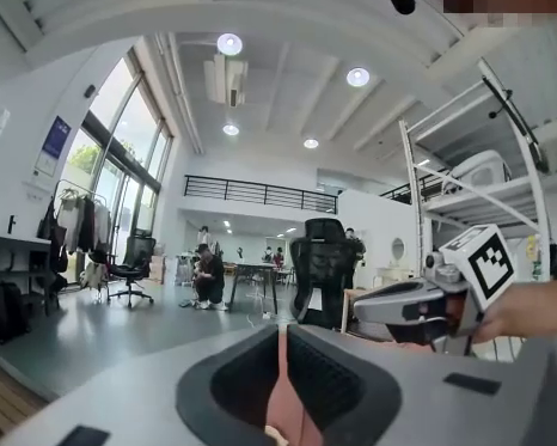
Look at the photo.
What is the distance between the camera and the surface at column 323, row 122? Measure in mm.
~6331 millimeters
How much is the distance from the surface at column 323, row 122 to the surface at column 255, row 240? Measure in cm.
~537.6 centimeters
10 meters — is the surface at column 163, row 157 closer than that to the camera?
yes
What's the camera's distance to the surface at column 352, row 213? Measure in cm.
~631.3 centimeters
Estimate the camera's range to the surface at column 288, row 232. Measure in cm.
~790.4 centimeters
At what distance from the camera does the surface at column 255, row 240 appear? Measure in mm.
~7340 millimeters
